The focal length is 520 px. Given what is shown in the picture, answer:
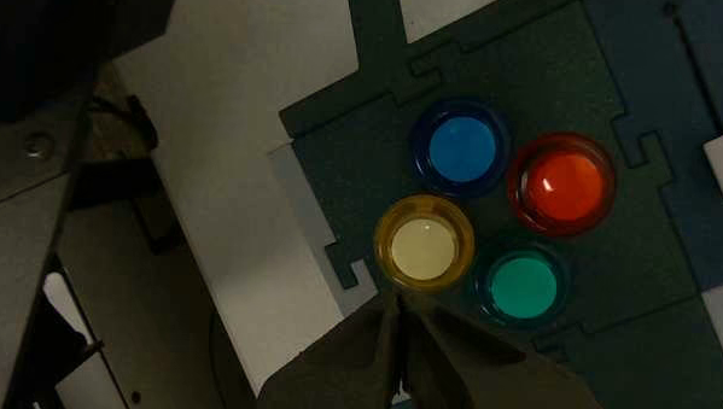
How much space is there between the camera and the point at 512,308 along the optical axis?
0.523 ft

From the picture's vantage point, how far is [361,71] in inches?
6.52

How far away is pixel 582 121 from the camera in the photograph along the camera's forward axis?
0.157 metres

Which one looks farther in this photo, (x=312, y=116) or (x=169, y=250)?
(x=169, y=250)

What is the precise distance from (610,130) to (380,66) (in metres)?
0.073

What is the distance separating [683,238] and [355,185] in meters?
0.104

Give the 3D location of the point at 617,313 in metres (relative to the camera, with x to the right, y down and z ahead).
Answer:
(0.083, 0.035, 0.163)

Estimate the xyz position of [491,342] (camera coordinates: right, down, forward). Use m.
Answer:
(0.020, 0.022, 0.079)

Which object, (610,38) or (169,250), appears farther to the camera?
(169,250)

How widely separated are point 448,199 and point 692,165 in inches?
2.91

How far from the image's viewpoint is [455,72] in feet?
0.527

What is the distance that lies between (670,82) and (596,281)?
0.064 meters

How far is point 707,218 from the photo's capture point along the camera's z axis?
6.09 inches

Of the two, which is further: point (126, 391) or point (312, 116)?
point (126, 391)

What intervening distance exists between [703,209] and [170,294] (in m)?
0.438

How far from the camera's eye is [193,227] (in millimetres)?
277

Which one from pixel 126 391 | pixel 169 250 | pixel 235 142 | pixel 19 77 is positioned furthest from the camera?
pixel 169 250

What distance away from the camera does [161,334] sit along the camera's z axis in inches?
17.52

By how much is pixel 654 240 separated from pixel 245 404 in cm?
43.5

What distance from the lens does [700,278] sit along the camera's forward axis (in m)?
0.158

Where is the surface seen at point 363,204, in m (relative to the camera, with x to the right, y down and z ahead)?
(0.001, 0.000, 0.171)

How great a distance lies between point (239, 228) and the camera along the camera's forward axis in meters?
0.274

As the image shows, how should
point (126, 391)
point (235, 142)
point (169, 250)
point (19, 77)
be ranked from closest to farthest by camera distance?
1. point (19, 77)
2. point (235, 142)
3. point (126, 391)
4. point (169, 250)
